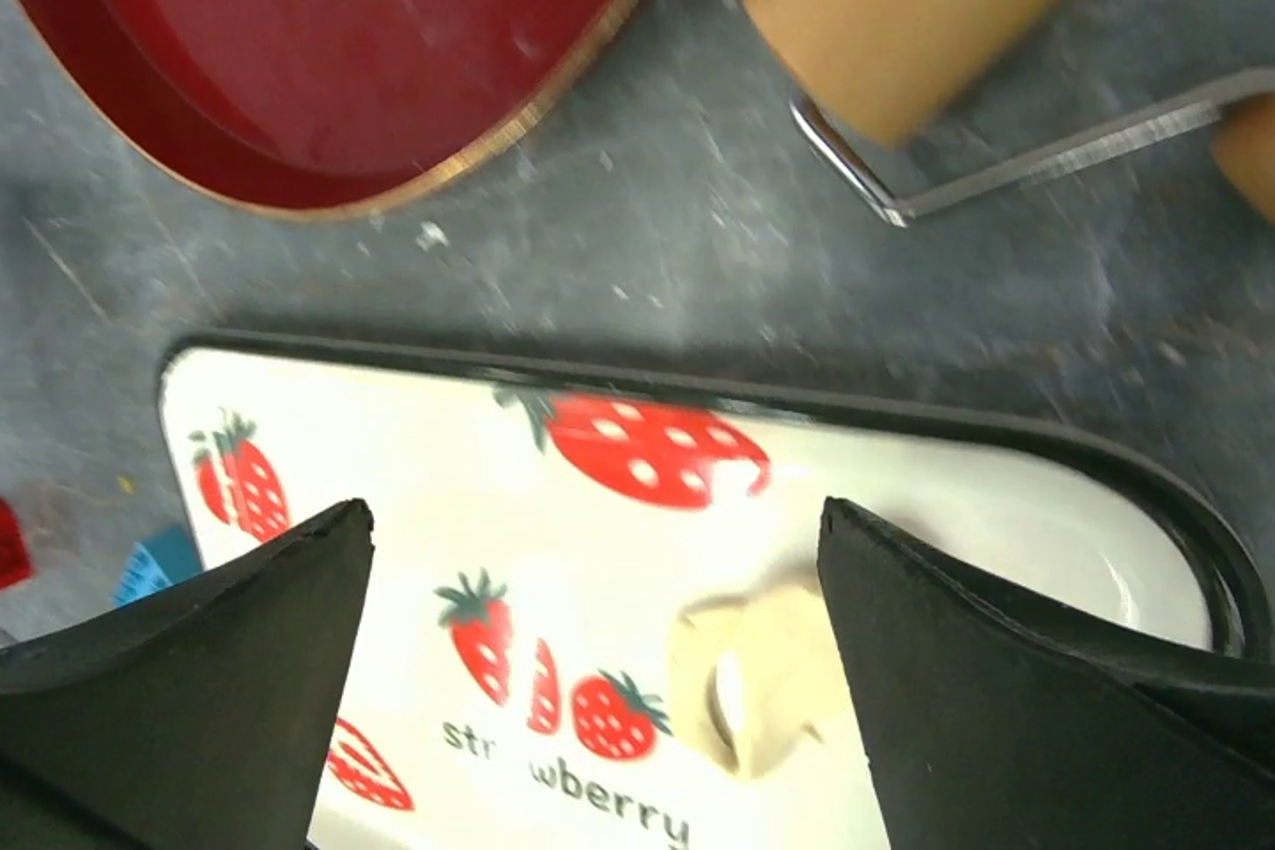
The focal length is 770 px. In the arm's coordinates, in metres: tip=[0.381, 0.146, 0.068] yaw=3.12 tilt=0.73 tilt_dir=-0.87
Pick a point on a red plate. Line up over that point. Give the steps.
Red plate: pixel (314, 107)
Spot straight below the gripper: (704, 431)
Gap right in the picture ≈ -0.132 m
Gap up in the picture ≈ 0.078 m
Picture right, in the arm's axes = (cos(yaw), sin(yaw)) = (cos(3.12), sin(3.12)) = (-1.000, 0.022)
Picture up, in the arm's axes = (-sin(yaw), cos(yaw)) = (-0.022, -1.000)
Move = gap right * picture right + gap up * picture up = -0.132 * (-1.000, 0.022) + 0.078 * (-0.022, -1.000) = (0.130, -0.081) m
Target = tip + move = (0.381, 0.146) + (0.130, -0.081) = (0.511, 0.065) m
Length of the move = sqrt(0.130^2 + (-0.081)^2) = 0.153 m
Lined up before moving (within 0.02 m)? 0.153 >= 0.02, so no
